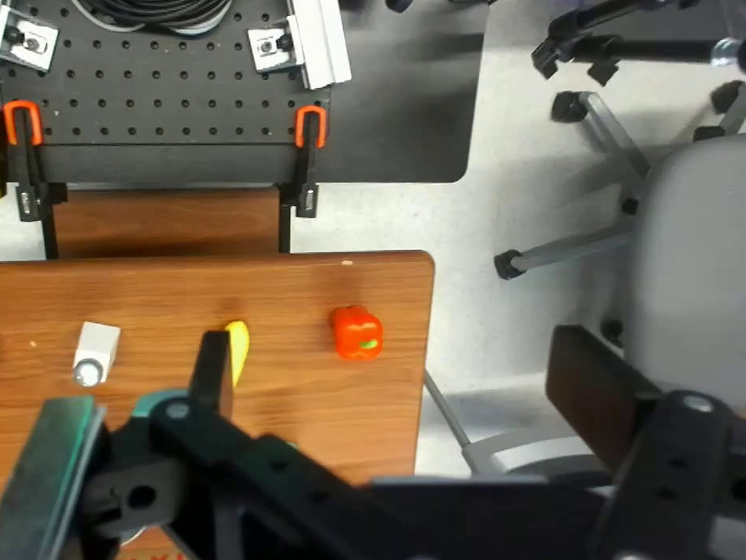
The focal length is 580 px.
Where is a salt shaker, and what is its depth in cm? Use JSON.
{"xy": [95, 351], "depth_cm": 51.8}
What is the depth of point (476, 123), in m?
1.195
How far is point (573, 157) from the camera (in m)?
1.239
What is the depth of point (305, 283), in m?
0.580
